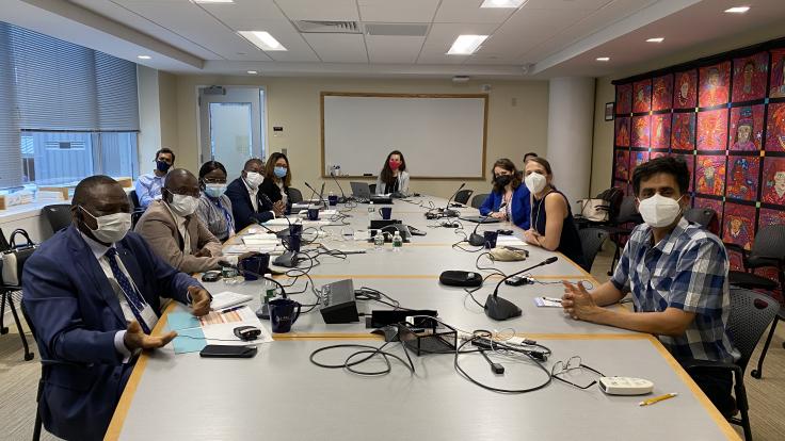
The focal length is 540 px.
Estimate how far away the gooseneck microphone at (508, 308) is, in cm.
208.4
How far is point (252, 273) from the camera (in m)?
2.562
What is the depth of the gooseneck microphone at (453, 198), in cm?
513.7
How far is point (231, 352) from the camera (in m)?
1.688
